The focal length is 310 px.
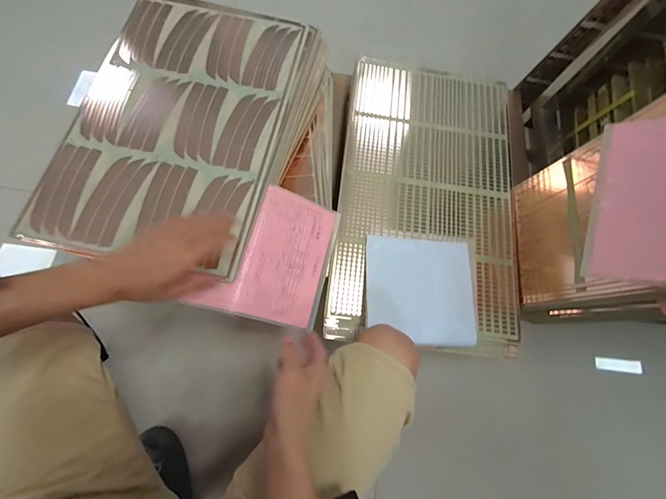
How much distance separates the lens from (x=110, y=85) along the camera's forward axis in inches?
23.22

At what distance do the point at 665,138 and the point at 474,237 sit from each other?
12.23 inches

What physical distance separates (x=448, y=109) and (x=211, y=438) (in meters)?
0.944

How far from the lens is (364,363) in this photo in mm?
427

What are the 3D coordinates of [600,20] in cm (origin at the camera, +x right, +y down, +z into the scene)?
(54.8, -46.8, 62.9)

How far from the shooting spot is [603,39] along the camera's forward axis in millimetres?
635

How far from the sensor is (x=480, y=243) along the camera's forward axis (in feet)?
2.113

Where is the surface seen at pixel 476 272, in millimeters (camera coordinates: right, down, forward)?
(289, 47, 619)

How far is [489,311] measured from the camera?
0.603 metres

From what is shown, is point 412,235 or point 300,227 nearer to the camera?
point 300,227

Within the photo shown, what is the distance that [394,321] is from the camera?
56.9 cm

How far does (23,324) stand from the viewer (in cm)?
30.5

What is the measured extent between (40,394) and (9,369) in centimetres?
6.0

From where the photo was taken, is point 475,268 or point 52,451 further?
point 475,268

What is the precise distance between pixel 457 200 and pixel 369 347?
402mm

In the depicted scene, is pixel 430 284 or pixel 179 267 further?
pixel 430 284

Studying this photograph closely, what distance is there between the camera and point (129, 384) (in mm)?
679

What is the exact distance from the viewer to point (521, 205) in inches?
26.07

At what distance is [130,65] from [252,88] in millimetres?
228

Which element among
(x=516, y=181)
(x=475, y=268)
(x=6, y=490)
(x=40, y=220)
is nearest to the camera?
(x=6, y=490)

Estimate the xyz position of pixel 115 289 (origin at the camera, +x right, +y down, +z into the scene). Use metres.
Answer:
(-0.241, 0.044, 0.342)

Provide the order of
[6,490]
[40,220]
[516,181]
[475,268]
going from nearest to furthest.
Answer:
[6,490]
[40,220]
[475,268]
[516,181]
